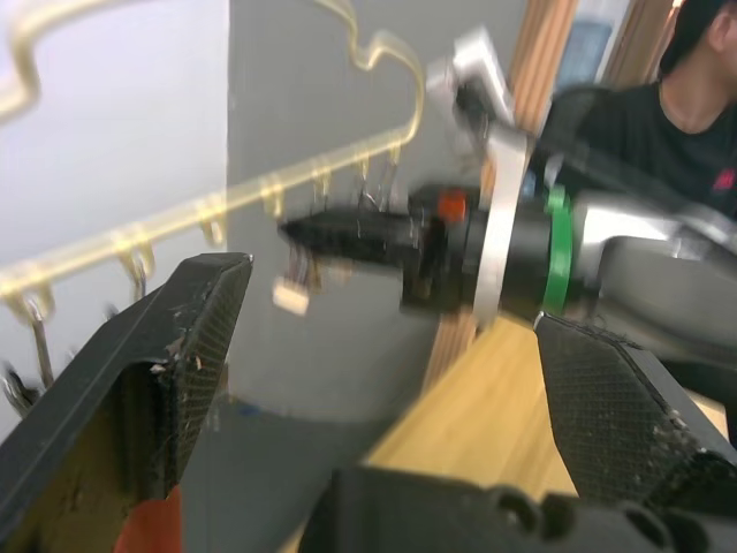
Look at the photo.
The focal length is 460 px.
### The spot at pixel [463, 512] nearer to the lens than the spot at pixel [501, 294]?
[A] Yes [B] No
A

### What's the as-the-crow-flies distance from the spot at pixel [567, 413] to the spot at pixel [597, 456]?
1.2 centimeters.

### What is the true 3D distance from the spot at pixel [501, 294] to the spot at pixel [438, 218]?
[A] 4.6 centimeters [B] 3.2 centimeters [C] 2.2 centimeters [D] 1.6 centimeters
A

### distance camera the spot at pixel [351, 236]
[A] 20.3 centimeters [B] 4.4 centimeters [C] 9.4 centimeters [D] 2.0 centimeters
A

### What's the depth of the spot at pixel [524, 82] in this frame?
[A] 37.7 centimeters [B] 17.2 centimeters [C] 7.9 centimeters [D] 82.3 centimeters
D

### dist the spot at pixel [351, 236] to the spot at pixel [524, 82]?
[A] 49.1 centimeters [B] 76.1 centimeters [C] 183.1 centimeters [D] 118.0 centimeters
B

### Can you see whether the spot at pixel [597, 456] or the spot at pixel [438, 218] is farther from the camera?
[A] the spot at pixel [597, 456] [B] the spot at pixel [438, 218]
B

